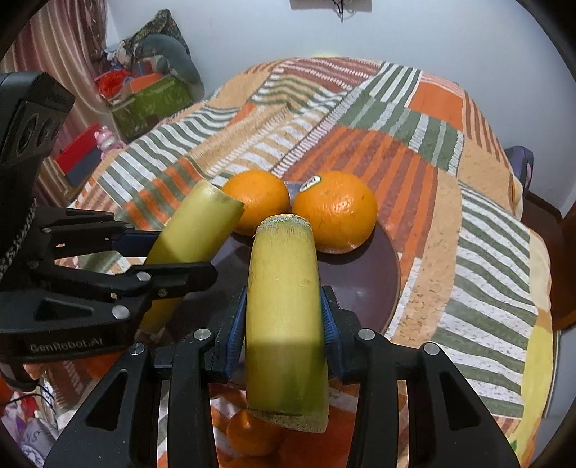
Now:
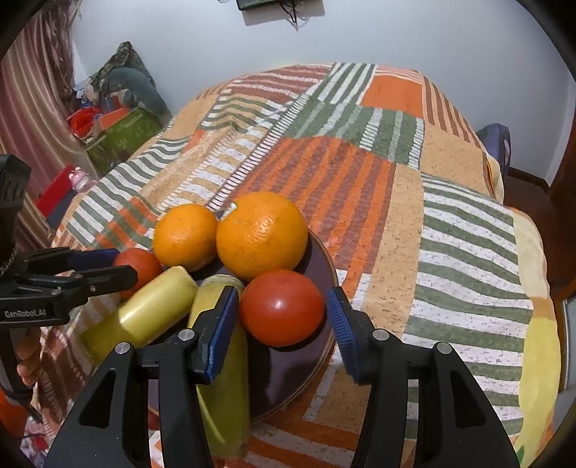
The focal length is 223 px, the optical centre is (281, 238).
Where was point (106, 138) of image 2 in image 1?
[134, 101]
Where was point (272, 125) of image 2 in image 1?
[328, 111]
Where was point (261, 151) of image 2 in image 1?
[318, 134]
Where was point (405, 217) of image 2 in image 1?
[448, 217]
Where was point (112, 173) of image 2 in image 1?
[153, 132]
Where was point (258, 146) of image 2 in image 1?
[315, 128]
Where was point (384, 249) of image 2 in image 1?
[431, 240]
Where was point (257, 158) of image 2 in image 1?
[314, 139]
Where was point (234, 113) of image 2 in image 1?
[288, 93]
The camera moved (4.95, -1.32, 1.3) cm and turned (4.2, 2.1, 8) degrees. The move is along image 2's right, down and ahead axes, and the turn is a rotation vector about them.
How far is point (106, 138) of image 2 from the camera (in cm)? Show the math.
Same point in image 1: (134, 101)
Lens distortion: too large to triangulate
Depth ≈ 95.4 cm
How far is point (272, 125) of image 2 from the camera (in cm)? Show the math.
Same point in image 1: (328, 111)
Lens distortion: too large to triangulate
Depth ≈ 30.7 cm
